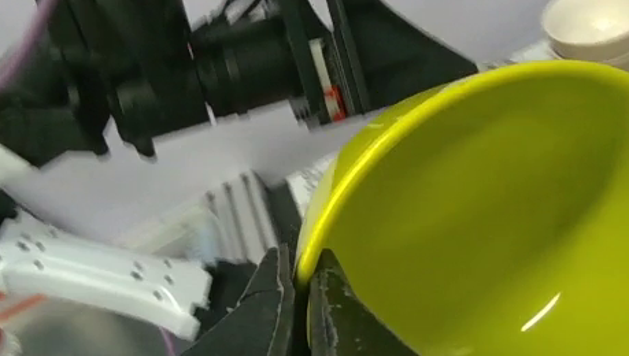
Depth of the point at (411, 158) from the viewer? approximately 163 millimetres
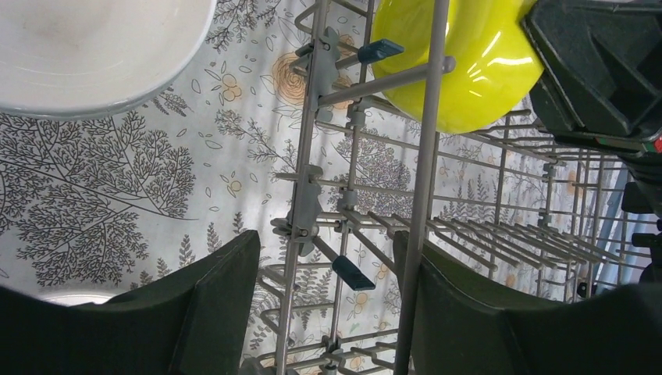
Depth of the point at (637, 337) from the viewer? approximately 36 millimetres
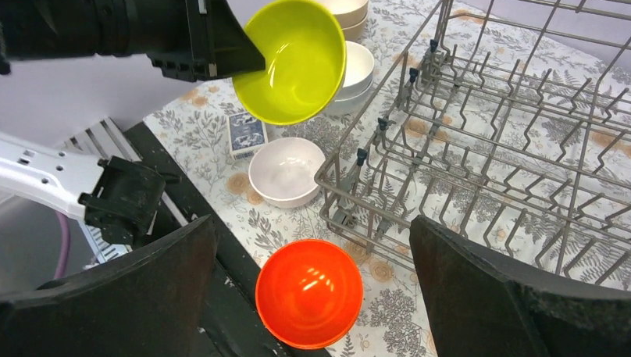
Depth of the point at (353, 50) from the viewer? approximately 560 millimetres
